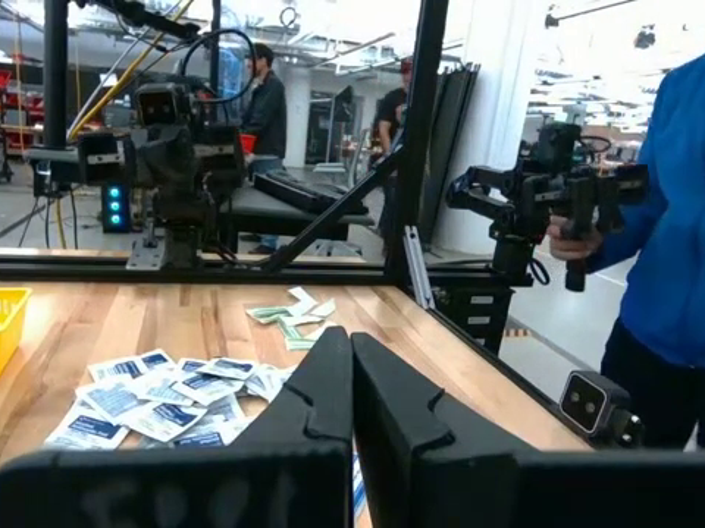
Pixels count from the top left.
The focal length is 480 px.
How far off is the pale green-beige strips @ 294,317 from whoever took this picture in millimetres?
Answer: 528
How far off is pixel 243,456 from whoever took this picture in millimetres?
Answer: 35
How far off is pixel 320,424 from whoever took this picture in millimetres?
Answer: 63
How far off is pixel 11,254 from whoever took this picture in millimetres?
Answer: 584
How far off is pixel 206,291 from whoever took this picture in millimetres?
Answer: 569
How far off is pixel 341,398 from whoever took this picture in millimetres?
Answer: 73
